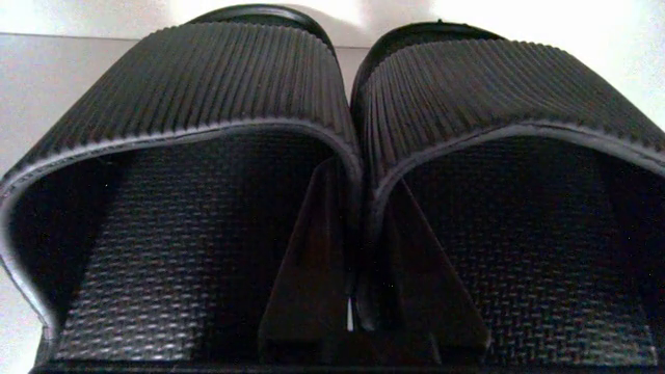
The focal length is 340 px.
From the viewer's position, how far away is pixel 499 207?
0.145m

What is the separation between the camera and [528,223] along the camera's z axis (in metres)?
0.140

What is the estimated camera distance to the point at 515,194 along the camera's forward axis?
147 millimetres

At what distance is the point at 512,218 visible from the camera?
143 millimetres

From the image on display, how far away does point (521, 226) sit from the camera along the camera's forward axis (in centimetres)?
14.0

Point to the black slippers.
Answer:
(249, 104)
